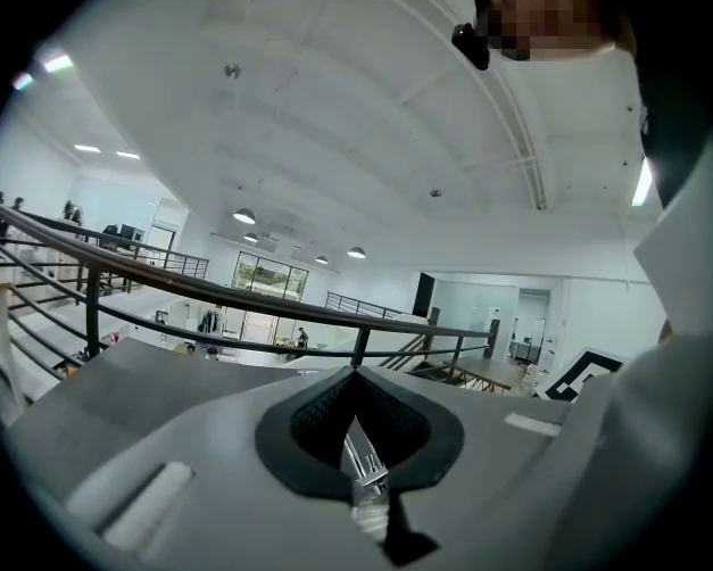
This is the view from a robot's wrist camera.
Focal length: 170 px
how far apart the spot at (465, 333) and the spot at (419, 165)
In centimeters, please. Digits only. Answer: 303.3
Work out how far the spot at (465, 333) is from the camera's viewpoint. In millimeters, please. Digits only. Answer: 1820
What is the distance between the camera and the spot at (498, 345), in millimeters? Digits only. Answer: 3887
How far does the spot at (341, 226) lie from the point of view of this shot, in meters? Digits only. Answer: 6.112
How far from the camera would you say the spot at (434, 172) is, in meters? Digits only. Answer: 2.806
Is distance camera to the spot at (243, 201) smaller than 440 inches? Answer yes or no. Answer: yes
